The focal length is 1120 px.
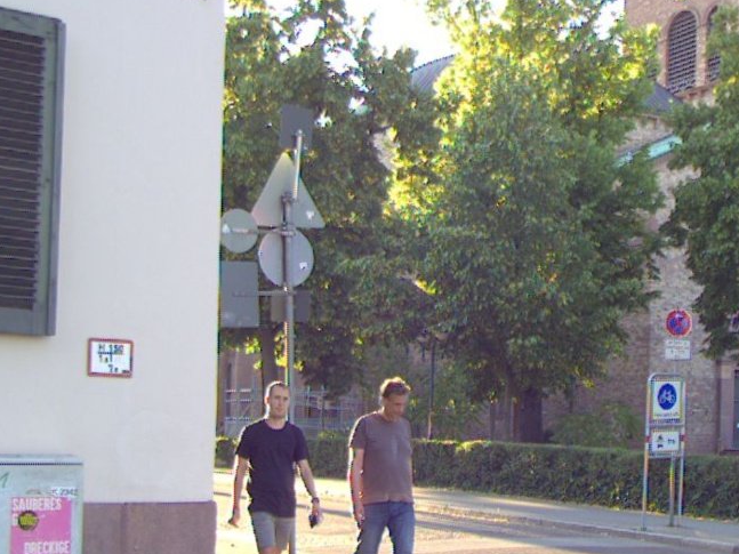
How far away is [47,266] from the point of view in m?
6.10

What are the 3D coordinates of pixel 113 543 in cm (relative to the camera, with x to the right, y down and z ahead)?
(-140, 141, 615)

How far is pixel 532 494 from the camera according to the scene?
822 inches

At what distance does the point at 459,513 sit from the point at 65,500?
12555 mm

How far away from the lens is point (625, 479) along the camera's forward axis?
19.7 m

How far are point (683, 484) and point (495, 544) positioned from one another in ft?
22.1

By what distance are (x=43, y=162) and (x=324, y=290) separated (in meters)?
27.8

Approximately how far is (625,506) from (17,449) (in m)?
14.0

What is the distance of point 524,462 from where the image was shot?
889 inches

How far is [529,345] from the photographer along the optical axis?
2375 centimetres

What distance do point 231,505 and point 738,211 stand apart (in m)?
33.8

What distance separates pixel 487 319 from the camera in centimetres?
2480

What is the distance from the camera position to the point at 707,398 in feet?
206

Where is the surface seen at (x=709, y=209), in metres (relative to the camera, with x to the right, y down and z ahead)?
(12.40, -2.32, 40.69)

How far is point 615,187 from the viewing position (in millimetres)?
47554

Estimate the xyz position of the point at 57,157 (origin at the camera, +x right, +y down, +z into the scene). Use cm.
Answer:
(-166, -60, 622)

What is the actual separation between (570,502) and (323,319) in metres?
15.5

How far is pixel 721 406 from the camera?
62.8 meters
